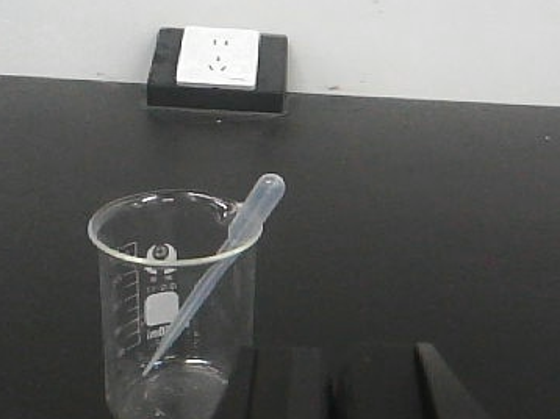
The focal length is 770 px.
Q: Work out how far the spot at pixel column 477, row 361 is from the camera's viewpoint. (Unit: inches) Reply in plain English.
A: The camera is separated from the spot at pixel column 477, row 361 by 16.8 inches.
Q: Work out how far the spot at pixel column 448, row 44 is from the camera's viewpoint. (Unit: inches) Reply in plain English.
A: The camera is separated from the spot at pixel column 448, row 44 by 34.4 inches.
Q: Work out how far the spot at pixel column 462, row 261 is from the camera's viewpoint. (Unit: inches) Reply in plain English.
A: The camera is separated from the spot at pixel column 462, row 261 by 21.0 inches.
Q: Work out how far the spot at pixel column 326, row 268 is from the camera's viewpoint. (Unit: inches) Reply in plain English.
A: The camera is separated from the spot at pixel column 326, row 268 by 20.4 inches.
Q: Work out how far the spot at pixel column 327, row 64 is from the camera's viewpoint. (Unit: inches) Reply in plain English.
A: The camera is separated from the spot at pixel column 327, row 64 by 35.0 inches.
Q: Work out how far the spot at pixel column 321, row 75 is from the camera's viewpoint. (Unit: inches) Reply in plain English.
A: The camera is separated from the spot at pixel column 321, row 75 by 35.2 inches.
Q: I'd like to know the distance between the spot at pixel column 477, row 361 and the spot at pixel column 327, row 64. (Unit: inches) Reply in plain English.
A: The distance separating the spot at pixel column 477, row 361 and the spot at pixel column 327, row 64 is roughly 20.8 inches.
